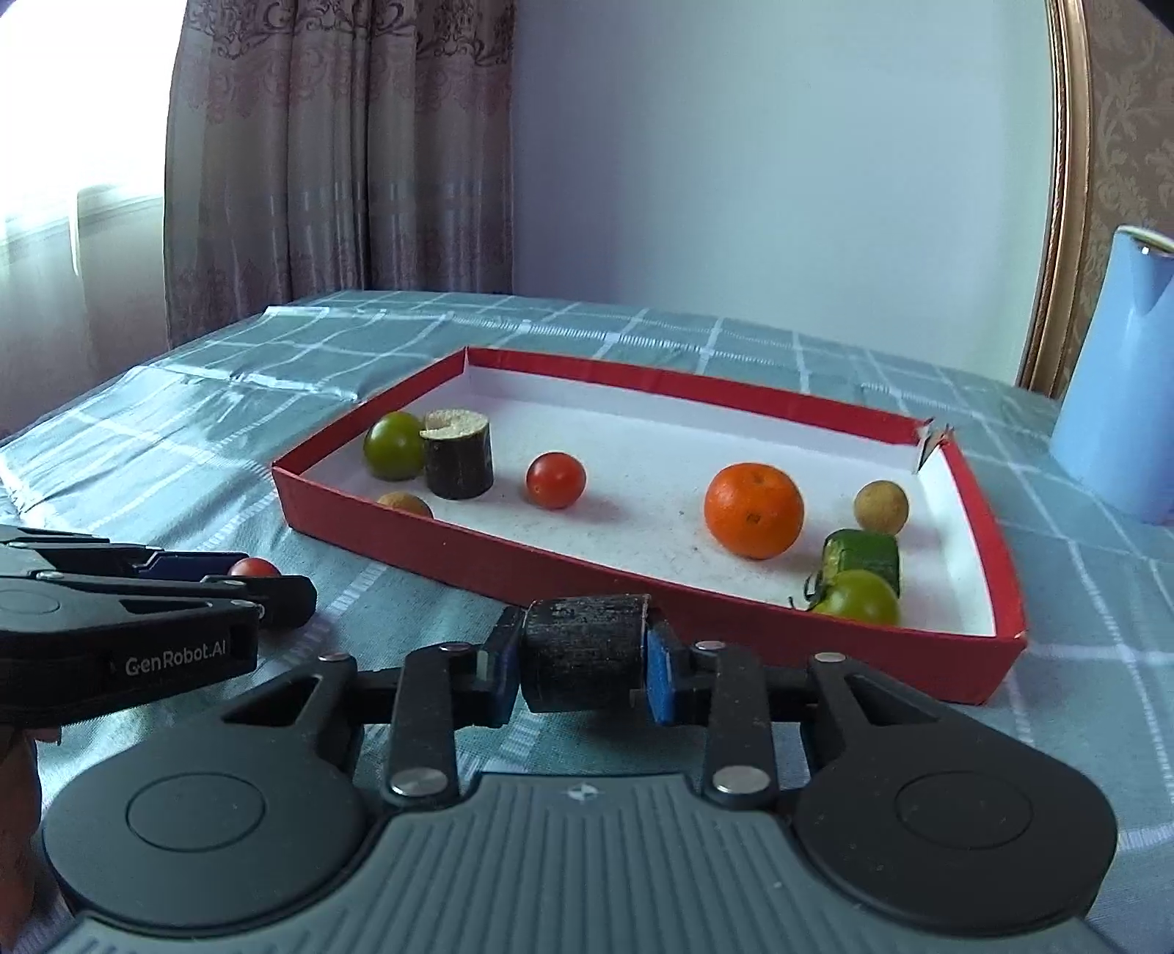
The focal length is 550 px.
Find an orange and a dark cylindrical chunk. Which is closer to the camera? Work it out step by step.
Orange: pixel (752, 501), depth ≈ 22.3 cm
Dark cylindrical chunk: pixel (458, 459), depth ≈ 25.5 cm
Comparison: 22.3 < 25.5
Answer: orange
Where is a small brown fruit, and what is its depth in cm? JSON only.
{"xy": [882, 505], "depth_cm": 23.7}
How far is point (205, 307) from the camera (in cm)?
77.5
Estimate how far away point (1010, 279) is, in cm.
74.2
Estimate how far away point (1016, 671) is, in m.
0.168
